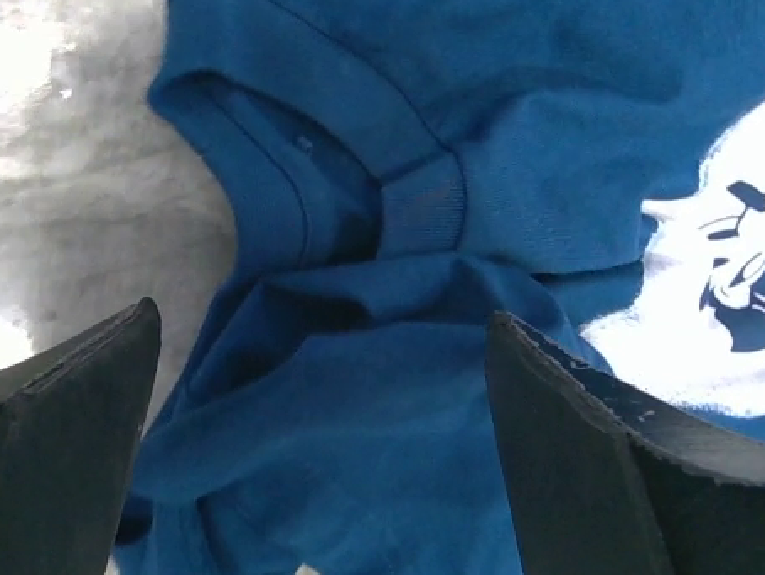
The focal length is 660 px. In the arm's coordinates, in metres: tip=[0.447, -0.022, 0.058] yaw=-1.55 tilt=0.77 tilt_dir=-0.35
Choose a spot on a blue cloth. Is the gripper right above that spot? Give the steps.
Blue cloth: at (452, 48)
Going straight down, the gripper lands at: (303, 307)
Gap right in the image ≈ 0.045 m
Gap up in the image ≈ 0.065 m
Image right, in the arm's axes = (cos(yaw), sin(yaw)) = (cos(-1.55), sin(-1.55)) = (0.021, -1.000)
Image up, in the arm's axes = (-sin(yaw), cos(yaw)) = (1.000, 0.021)
Move = gap right × image right + gap up × image up = 0.045 × (0.021, -1.000) + 0.065 × (1.000, 0.021) = (0.066, -0.044) m
New position = tip + move = (0.447, -0.022) + (0.066, -0.044) = (0.513, -0.066) m
Length of the move = √(0.066² + (-0.044)²) = 0.079 m
Lined up (within 0.02 m)? 0.079 ≥ 0.02, so no
